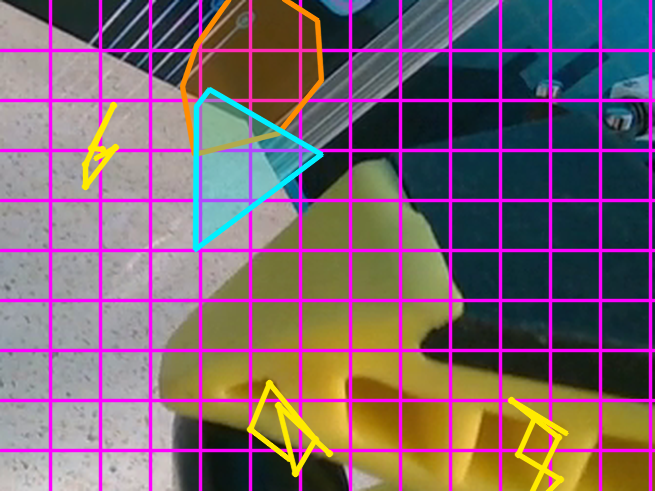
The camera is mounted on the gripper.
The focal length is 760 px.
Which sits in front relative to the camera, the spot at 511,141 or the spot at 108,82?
The spot at 511,141
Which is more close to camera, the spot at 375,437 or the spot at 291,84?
The spot at 375,437
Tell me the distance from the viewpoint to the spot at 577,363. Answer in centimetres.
6.9cm
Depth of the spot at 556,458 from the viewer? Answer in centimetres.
7.6cm
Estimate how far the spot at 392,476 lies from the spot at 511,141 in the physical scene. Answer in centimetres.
4.4cm
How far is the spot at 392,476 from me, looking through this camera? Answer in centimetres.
8.2cm
